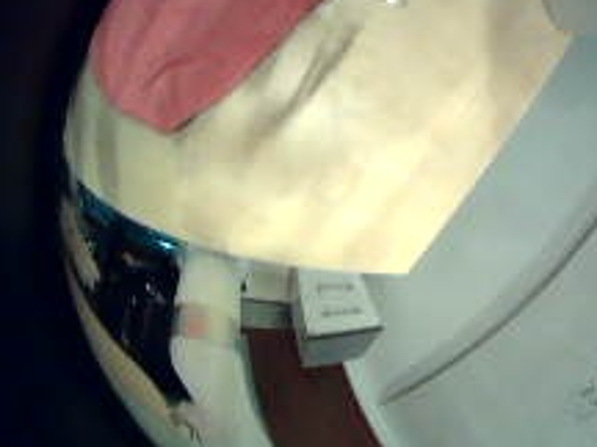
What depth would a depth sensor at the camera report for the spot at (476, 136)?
Roughly 7.5 inches.

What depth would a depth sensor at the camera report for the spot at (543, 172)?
Roughly 12.3 inches.

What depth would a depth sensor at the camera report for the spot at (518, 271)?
Roughly 15.9 inches.

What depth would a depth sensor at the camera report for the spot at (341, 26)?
Roughly 5.6 inches.

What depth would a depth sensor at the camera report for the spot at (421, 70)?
Roughly 6.1 inches.

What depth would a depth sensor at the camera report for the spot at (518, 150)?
Roughly 15.8 inches.

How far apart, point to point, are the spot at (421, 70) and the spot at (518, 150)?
Roughly 26.5 inches.

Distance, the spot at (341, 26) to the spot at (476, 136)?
Roughly 8.9 inches.

